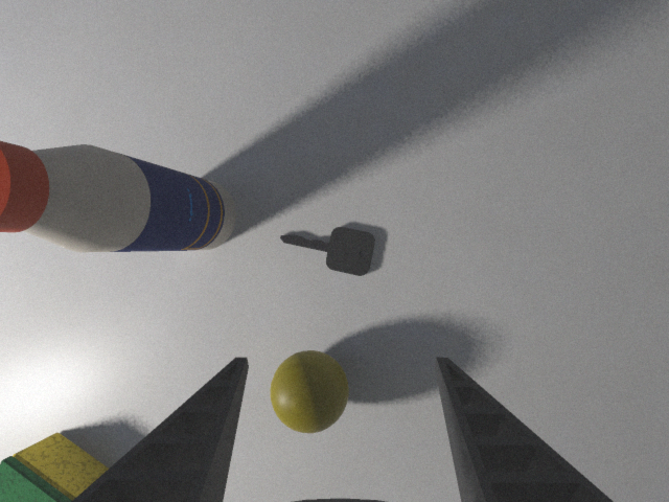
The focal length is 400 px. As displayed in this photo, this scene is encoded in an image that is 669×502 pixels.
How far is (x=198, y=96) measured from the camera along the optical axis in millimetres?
258

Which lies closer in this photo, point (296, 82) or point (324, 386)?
point (324, 386)

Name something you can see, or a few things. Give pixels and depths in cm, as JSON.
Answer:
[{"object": "bottle", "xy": [109, 201], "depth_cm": 15.5}, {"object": "ball", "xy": [309, 391], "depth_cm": 20.1}, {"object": "key", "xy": [341, 249], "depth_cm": 23.5}]

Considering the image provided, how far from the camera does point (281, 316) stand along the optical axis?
0.247 meters

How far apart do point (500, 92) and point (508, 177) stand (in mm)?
46

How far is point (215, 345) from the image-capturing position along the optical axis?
0.257 m

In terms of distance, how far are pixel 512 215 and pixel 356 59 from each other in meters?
0.126

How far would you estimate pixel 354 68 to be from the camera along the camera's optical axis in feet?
0.772

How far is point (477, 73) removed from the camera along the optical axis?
220 mm

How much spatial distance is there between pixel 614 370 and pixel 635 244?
6.5cm

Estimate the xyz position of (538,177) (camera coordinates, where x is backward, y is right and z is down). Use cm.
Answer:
(-21.4, 10.8, -3.9)

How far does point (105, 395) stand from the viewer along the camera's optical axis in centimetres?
27.6

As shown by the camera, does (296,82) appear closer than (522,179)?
No

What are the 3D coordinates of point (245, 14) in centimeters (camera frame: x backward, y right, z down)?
(-25.0, -5.5, -14.7)

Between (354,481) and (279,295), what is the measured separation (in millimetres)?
118

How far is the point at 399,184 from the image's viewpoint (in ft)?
0.756

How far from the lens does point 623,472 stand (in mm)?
207
